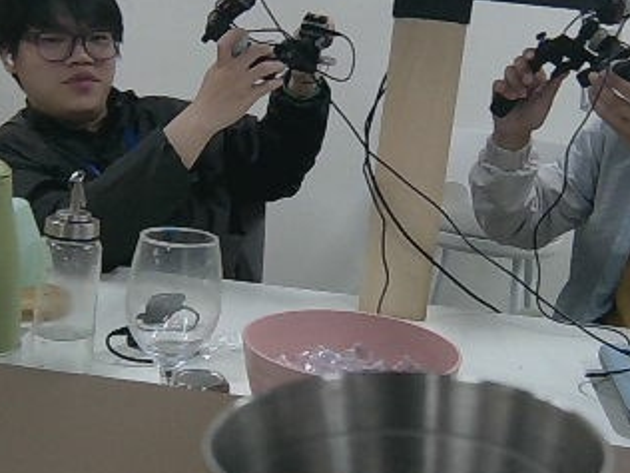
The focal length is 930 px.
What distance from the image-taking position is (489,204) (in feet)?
4.85

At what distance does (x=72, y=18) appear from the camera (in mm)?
1335

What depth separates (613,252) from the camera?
1.56 metres

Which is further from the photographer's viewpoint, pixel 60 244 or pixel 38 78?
pixel 38 78

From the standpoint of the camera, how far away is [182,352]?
2.427 ft

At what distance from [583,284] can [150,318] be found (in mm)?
1062

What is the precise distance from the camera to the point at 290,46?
130.4 centimetres

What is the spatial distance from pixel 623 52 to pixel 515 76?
0.475 ft

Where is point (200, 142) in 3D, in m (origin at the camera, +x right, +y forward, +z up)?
(-0.163, 1.318, 0.133)

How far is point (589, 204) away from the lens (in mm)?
1624

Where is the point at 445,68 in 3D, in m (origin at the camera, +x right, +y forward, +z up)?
(0.167, 1.187, 0.214)

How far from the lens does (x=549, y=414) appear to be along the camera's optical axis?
236 millimetres

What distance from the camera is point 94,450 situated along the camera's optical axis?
0.56 metres

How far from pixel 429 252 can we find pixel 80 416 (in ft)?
2.30

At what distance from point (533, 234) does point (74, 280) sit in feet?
2.98

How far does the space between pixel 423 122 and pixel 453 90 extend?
5.6 cm

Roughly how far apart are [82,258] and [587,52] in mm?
708

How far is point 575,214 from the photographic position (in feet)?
5.31

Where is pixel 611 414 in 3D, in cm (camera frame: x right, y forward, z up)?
(31.6, 98.5, -18.9)
